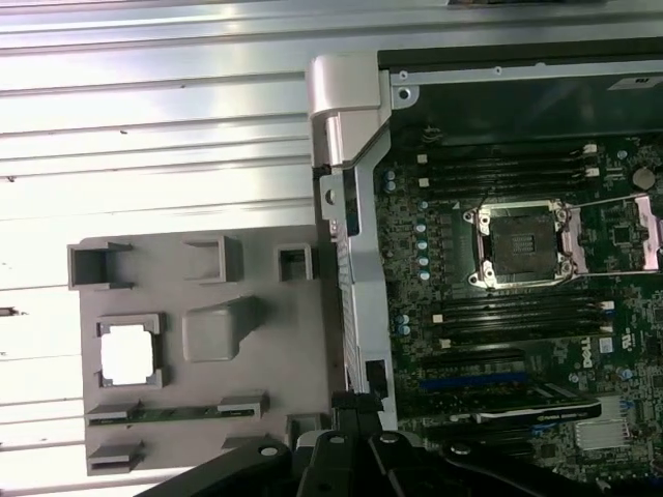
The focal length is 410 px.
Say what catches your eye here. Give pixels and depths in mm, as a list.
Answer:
- cpu (127,353): 347 mm
- memory stick (171,413): 353 mm

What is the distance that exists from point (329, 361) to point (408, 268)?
107 mm

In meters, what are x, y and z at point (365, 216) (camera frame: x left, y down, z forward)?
(-0.018, -0.020, 0.223)

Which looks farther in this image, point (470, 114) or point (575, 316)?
point (575, 316)

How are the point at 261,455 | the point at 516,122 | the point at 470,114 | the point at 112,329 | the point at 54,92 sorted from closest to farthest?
the point at 261,455 → the point at 470,114 → the point at 516,122 → the point at 112,329 → the point at 54,92

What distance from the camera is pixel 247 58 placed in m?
0.380

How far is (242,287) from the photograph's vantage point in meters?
0.366

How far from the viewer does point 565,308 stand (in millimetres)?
358

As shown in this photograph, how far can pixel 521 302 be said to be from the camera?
14.13 inches

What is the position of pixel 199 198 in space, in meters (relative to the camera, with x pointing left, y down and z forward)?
(0.121, -0.051, 0.374)

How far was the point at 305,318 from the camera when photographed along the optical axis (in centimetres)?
36.6

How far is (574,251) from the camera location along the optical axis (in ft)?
1.160

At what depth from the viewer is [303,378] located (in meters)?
0.364

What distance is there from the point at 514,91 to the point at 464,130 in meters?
0.090

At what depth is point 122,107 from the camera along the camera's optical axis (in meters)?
0.376

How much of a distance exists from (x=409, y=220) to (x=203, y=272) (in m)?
0.189

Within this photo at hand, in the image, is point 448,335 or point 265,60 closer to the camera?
point 448,335

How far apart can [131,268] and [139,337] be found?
0.062 metres
